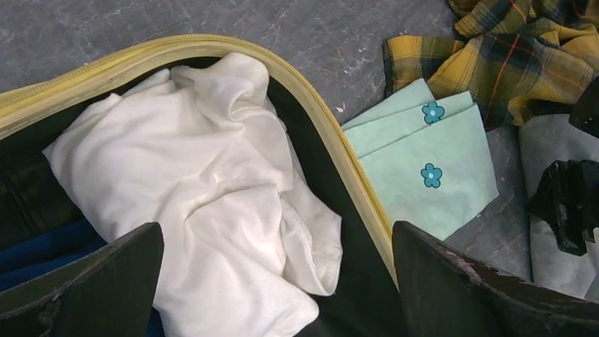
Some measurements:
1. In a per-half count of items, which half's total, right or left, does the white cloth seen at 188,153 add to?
Left.
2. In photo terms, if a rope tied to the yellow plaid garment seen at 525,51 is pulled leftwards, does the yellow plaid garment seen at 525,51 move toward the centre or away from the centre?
Toward the centre.
